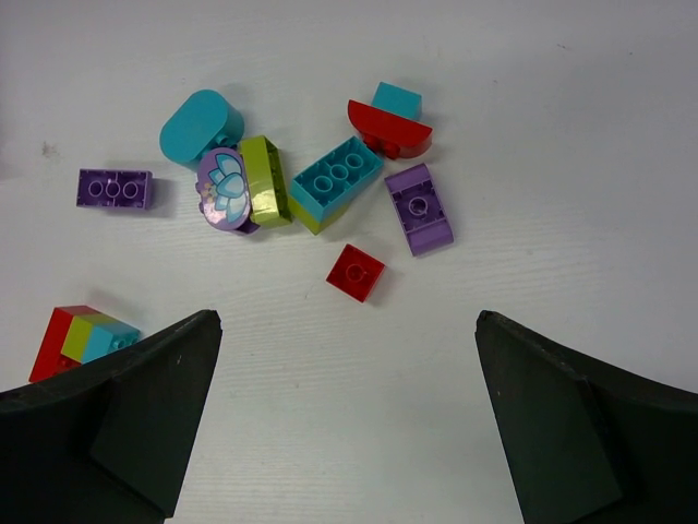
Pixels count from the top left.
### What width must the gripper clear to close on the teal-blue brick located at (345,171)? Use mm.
36 millimeters

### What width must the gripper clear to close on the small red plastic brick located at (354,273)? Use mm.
32 millimeters

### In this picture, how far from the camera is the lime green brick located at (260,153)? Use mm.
313 millimeters

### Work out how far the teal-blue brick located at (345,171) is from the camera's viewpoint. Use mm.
305 millimeters

